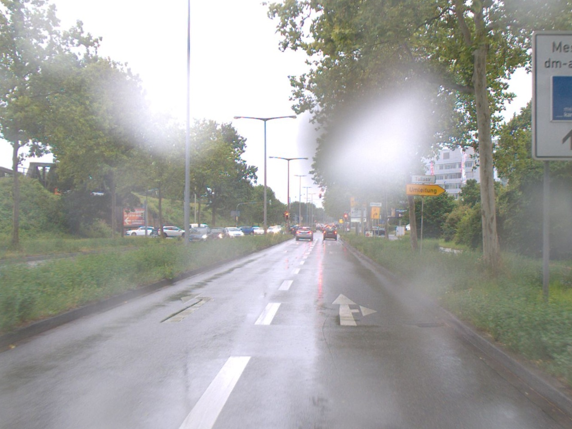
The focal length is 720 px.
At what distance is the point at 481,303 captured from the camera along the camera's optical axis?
1039cm

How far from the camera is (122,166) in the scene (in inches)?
1771

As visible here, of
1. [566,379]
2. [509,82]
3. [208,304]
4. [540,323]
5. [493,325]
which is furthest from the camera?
[208,304]

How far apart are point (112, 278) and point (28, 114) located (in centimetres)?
1760

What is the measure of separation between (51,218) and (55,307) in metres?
65.2

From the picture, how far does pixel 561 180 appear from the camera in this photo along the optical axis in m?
31.1

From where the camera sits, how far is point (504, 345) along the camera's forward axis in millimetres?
8570

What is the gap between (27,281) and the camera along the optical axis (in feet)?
34.3

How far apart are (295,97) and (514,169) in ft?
78.3

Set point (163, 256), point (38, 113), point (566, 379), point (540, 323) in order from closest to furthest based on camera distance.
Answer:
point (566, 379) → point (540, 323) → point (163, 256) → point (38, 113)

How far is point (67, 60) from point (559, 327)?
27.2m

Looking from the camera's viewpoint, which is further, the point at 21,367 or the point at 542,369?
the point at 21,367

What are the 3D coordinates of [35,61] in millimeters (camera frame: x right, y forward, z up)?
(-10204, 30487, 5963)

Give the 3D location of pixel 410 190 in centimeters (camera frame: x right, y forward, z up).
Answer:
(387, 2237, 73)

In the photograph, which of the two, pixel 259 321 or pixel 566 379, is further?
pixel 259 321

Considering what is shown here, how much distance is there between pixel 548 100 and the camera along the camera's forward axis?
32.2ft

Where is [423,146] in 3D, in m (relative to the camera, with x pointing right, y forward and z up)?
(5.63, 29.39, 2.68)

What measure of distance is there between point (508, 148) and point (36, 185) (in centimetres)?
7638

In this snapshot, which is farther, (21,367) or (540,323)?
(21,367)

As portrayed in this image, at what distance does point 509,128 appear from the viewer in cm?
999

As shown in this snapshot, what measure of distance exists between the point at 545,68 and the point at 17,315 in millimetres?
7770

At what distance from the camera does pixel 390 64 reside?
19.2 metres

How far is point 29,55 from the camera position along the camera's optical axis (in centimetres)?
3046
